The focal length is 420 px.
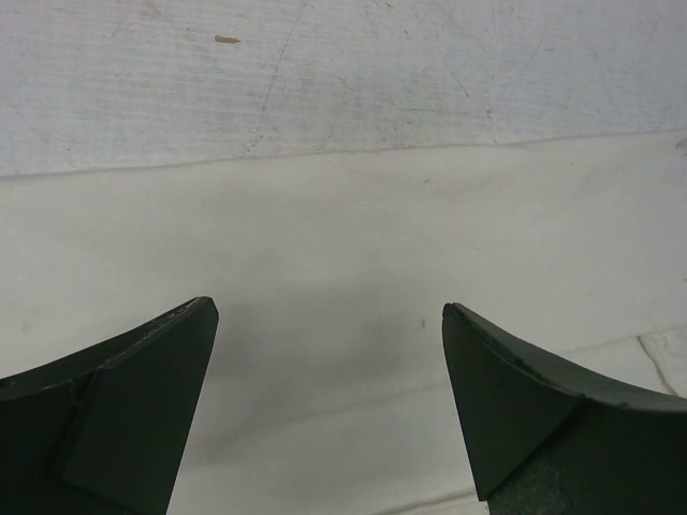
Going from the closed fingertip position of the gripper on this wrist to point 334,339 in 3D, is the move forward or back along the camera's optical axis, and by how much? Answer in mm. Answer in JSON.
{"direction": "forward", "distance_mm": 61}

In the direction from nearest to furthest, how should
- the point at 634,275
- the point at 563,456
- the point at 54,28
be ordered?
the point at 563,456 → the point at 54,28 → the point at 634,275

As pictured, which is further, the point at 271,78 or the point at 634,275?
the point at 634,275

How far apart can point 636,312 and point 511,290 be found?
0.085 metres

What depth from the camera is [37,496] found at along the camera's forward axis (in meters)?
0.068

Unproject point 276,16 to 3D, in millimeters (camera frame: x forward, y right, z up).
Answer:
(215, -33, 127)

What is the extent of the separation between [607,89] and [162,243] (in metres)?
0.271

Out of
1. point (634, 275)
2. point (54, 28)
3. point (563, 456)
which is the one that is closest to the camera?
point (563, 456)

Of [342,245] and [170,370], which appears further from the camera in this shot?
[342,245]

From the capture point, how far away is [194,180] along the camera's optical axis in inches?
7.94

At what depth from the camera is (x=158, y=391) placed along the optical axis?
4.15 inches

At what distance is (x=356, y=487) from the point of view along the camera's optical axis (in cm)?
20.9

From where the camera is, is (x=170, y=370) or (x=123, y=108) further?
(x=123, y=108)

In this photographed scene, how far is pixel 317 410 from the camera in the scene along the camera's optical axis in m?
0.207

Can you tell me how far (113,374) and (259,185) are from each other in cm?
13.7

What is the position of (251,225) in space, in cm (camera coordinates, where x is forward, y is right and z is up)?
(20.6, -4.4, 1.8)

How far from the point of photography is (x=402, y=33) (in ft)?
0.754

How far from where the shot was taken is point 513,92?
242mm

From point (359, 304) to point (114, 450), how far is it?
14.1cm

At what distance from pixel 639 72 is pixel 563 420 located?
0.284m

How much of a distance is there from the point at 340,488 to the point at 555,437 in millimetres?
163

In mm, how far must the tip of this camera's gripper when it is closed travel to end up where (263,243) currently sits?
71

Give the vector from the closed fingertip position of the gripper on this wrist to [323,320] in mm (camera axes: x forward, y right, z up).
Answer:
(61, -4, -12)

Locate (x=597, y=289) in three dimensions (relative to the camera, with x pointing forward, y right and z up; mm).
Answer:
(245, 150, -16)

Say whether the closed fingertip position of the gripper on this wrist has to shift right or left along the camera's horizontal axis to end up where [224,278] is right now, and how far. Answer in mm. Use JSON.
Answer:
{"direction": "left", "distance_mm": 51}

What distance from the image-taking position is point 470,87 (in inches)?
9.30

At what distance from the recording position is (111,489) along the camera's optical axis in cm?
8.5
